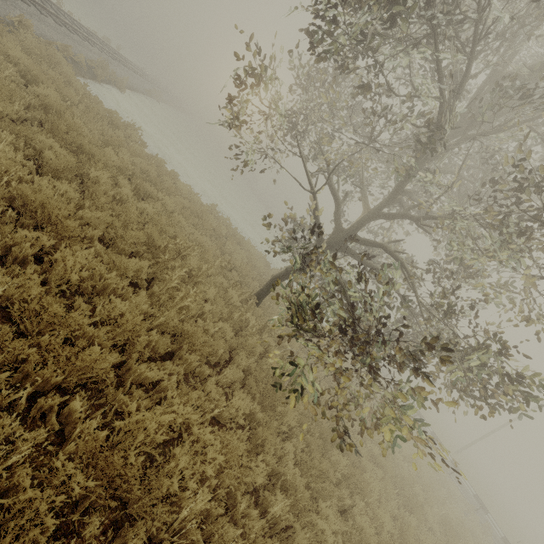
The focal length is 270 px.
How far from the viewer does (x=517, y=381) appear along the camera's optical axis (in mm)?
4941

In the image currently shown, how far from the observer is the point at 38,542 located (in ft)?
7.26

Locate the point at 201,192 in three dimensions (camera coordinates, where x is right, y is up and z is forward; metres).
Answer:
(-4.68, 5.31, 18.17)

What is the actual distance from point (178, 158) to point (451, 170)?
18.3 meters

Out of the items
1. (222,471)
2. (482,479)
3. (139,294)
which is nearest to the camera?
(222,471)

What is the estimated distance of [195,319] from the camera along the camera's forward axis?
6145 millimetres

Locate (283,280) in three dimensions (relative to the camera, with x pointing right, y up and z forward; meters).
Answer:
(0.41, -0.29, 9.62)

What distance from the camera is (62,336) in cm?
328

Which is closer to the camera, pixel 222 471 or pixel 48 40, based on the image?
pixel 222 471

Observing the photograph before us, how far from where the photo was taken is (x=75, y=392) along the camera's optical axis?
3.36 metres

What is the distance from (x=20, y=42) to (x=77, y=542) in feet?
42.5

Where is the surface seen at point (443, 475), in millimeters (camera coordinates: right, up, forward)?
(9681, -11507, 15375)

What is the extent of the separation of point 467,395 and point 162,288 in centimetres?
770

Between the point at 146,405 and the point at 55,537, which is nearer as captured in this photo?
the point at 55,537

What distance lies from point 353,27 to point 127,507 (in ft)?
24.2

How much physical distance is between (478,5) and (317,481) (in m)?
9.07

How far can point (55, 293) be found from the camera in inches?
160

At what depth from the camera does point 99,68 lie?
15234 millimetres

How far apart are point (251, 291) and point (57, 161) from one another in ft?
21.0

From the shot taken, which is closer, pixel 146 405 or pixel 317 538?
pixel 146 405

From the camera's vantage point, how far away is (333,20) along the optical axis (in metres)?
4.35

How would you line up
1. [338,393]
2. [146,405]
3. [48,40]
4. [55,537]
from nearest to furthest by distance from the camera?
[55,537] < [146,405] < [338,393] < [48,40]

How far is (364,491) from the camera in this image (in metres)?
6.51
